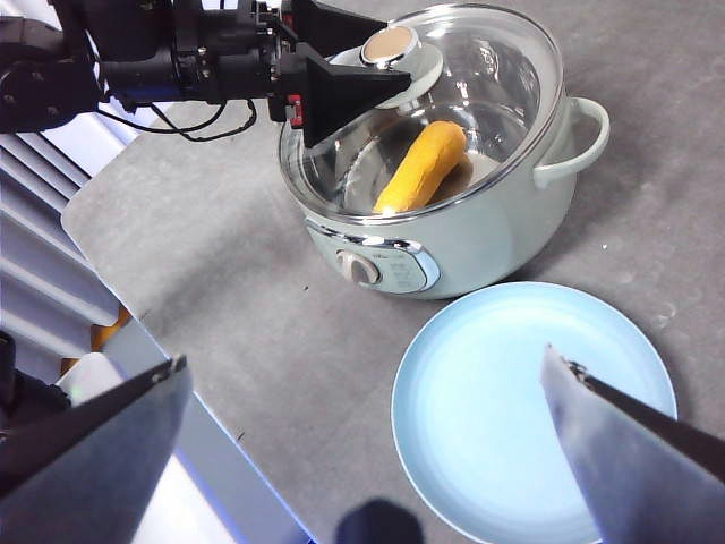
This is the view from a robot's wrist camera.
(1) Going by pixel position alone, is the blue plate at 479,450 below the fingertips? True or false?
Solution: True.
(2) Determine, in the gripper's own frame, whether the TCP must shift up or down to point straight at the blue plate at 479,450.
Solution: down
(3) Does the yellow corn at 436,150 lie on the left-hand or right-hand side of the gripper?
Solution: right
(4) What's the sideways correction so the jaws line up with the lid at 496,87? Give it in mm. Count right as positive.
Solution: +115
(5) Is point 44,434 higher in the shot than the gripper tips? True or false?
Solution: False.
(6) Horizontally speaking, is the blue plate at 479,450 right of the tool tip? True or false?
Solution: True.
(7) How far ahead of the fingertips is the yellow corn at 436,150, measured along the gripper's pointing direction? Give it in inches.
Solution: 13.4
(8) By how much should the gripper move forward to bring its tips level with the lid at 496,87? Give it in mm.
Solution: 382
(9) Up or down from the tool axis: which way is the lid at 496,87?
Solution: up
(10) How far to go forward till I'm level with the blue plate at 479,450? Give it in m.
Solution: 0.192
